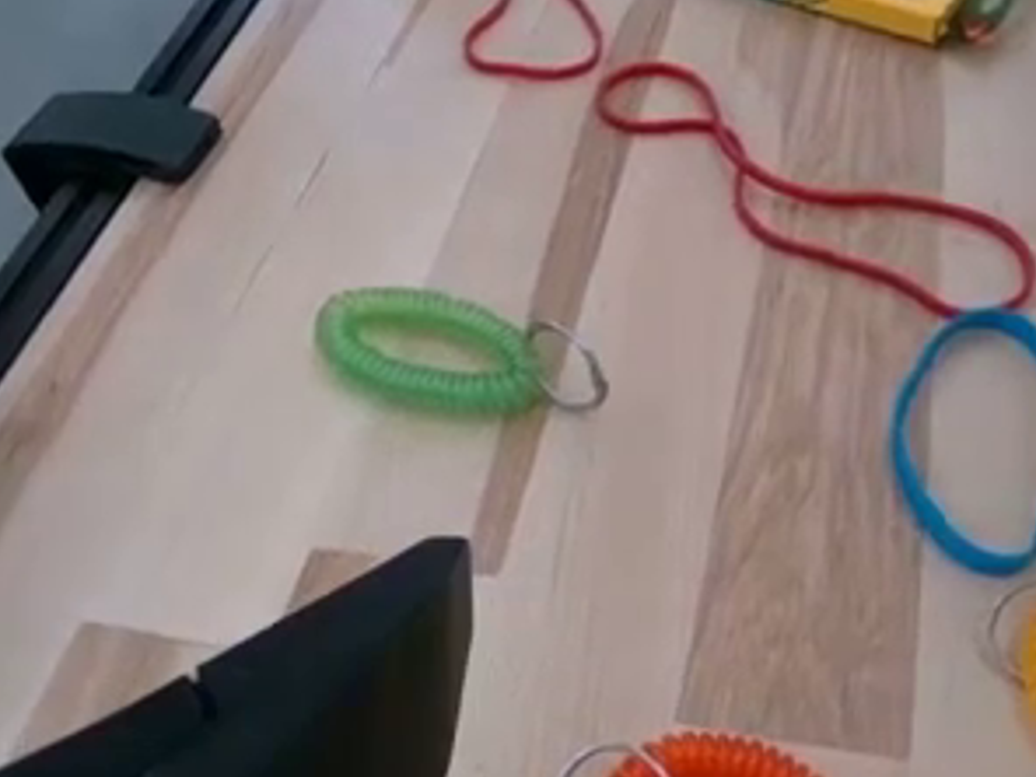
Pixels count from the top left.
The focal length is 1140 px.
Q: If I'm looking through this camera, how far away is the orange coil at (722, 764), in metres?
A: Approx. 0.22 m.
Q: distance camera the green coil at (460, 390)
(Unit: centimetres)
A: Approx. 27 cm.
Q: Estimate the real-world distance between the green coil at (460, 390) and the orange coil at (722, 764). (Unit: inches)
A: Approx. 4 in.
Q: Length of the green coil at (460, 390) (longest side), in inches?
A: Approx. 2 in.
